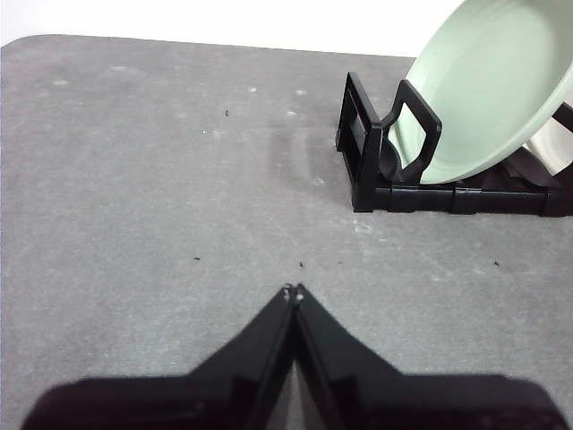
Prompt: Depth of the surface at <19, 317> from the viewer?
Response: Looks like 0.231 m.

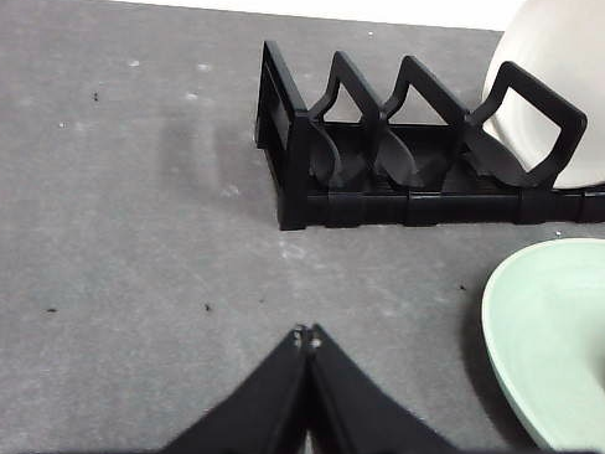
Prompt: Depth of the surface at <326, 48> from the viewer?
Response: Looks like 0.631 m.

